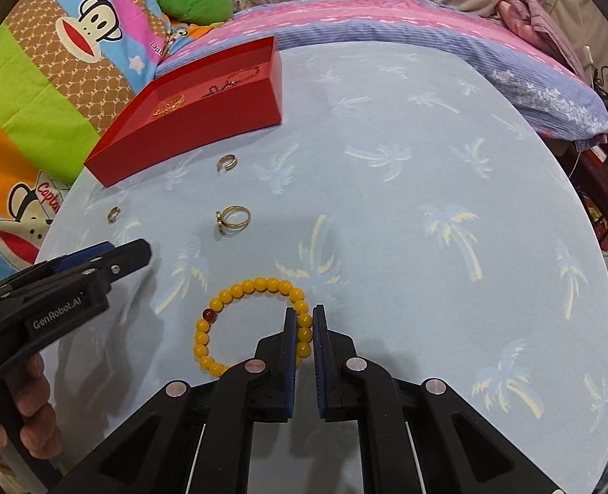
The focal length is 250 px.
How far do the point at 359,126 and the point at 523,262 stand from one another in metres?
0.167

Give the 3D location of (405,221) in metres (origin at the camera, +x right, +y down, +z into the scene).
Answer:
(0.062, -0.015, 0.146)

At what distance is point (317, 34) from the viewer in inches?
15.32

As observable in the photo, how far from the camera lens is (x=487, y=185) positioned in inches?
5.83

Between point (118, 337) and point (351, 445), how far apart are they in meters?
0.164

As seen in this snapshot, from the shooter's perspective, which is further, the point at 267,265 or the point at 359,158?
the point at 359,158

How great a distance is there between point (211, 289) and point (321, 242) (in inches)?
2.85

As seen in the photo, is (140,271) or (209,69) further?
(209,69)

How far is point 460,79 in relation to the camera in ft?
0.784

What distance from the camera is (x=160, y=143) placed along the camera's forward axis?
0.215 m

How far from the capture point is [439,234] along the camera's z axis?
0.137 meters

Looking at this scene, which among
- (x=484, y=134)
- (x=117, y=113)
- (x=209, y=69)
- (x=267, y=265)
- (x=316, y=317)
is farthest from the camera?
(x=117, y=113)

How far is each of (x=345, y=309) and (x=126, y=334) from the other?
0.148m

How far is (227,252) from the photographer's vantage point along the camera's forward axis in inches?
6.24

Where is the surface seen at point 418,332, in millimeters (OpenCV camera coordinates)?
(57, 42, 112)

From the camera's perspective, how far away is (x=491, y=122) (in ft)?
0.607

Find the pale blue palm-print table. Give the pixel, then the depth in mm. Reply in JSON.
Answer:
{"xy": [427, 182], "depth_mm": 158}

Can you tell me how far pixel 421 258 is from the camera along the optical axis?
0.132 metres

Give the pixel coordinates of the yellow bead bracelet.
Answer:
[250, 322]
